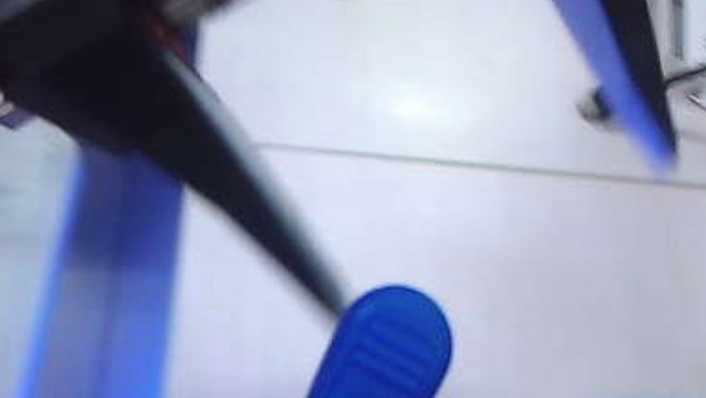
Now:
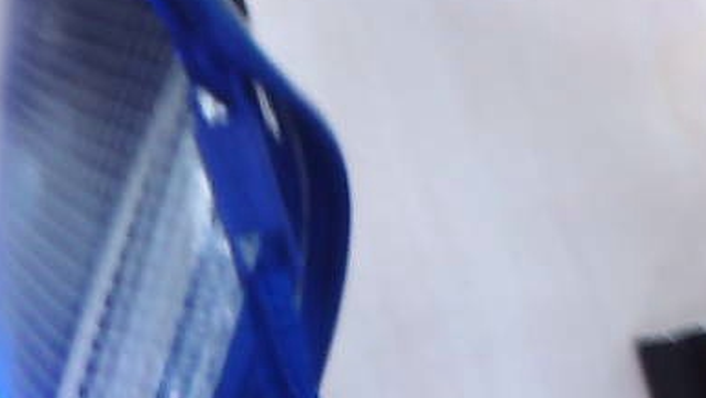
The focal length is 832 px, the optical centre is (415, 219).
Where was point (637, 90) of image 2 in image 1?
out of view
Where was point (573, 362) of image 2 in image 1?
out of view
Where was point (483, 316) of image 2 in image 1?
out of view
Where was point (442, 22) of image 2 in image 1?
[637, 359]
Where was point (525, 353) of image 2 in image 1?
out of view
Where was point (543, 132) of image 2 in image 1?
out of view
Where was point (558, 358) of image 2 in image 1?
out of view
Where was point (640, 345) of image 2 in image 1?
out of view
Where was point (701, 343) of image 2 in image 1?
out of view
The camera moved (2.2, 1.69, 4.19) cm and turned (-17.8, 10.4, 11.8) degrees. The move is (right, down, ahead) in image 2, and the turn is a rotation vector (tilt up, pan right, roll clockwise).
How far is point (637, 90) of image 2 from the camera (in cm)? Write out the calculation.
In image 1: out of view, so can't triangulate
Depth by eye ≈ 48.7 cm
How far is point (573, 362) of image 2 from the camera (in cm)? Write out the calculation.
In image 1: out of view, so can't triangulate
Depth by eye ≈ 43.5 cm
